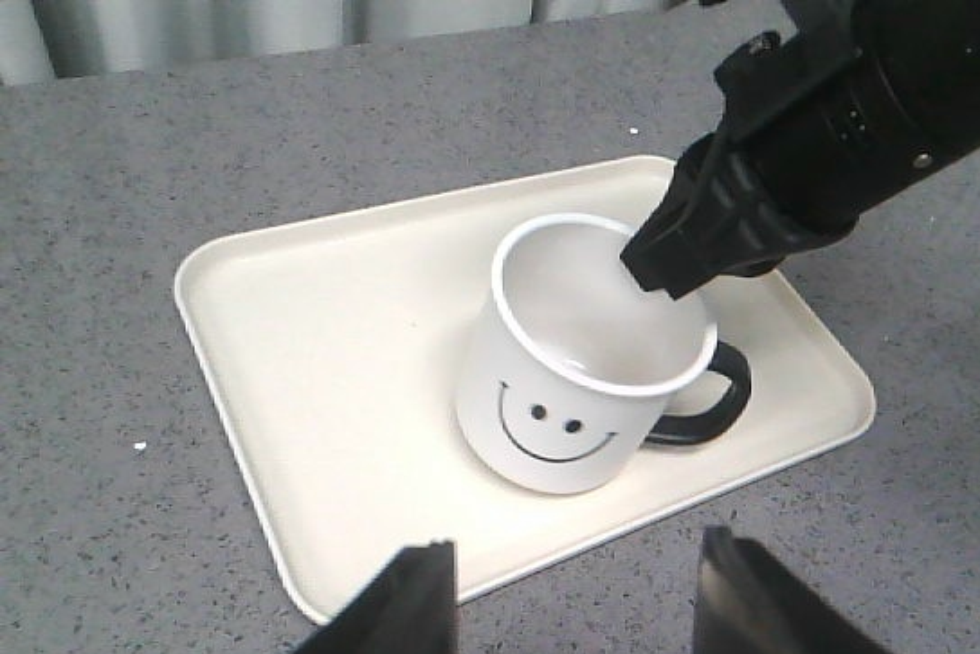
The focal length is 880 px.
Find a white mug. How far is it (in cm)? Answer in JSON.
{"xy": [598, 359], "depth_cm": 40.6}
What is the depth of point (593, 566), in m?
0.378
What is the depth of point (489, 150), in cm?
53.7
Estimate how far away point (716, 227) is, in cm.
30.6
